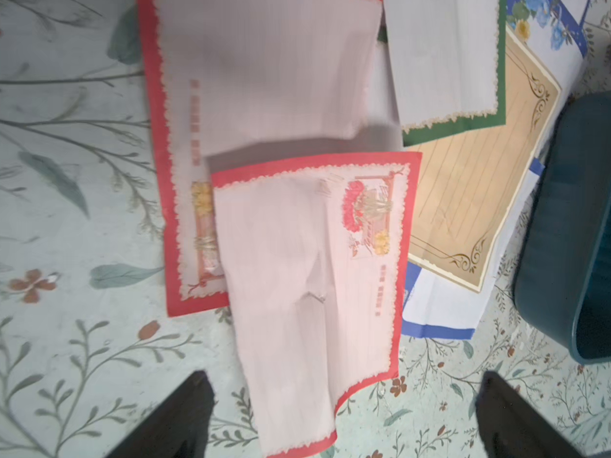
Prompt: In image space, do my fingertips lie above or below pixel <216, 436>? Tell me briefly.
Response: The fingertips appear above pixel <216, 436> in the 2D image.

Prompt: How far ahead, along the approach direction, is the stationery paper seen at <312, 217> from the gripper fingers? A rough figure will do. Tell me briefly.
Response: 0.10 m in the pointing direction.

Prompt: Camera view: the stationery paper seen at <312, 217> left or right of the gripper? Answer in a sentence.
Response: Pretty sure it's left.

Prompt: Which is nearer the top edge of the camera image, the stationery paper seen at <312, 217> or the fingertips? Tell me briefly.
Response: The stationery paper seen at <312, 217> is nearer the top of the camera image than the fingertips.

